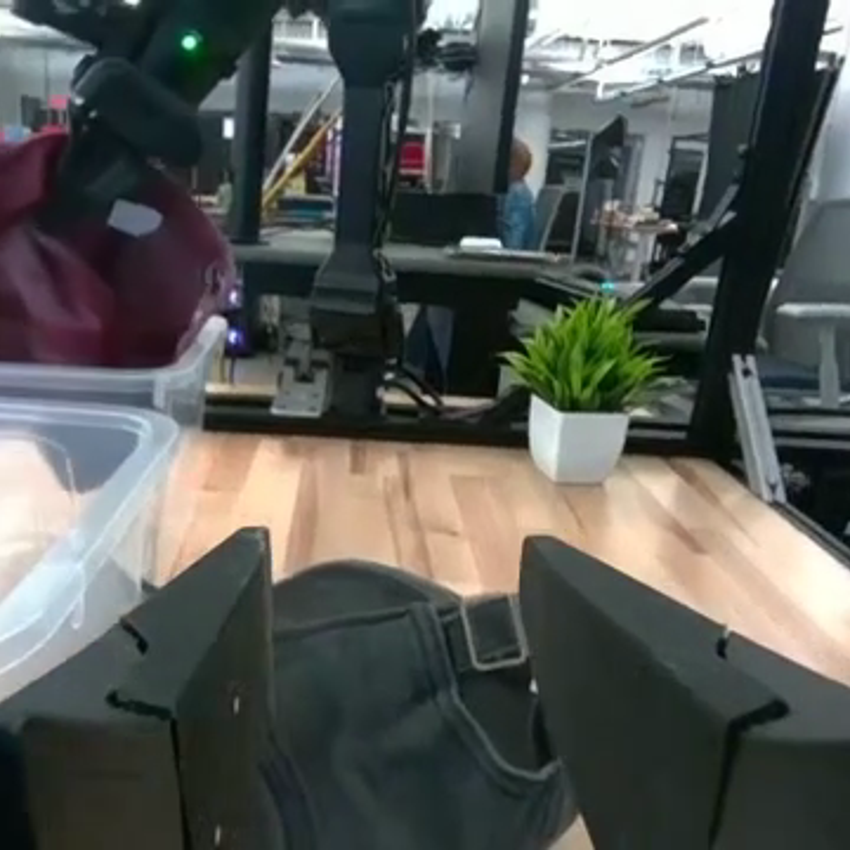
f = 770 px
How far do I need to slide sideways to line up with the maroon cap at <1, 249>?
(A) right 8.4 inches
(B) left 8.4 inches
(B)
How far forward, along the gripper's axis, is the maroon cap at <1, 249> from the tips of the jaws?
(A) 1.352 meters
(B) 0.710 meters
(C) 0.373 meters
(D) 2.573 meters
(C)
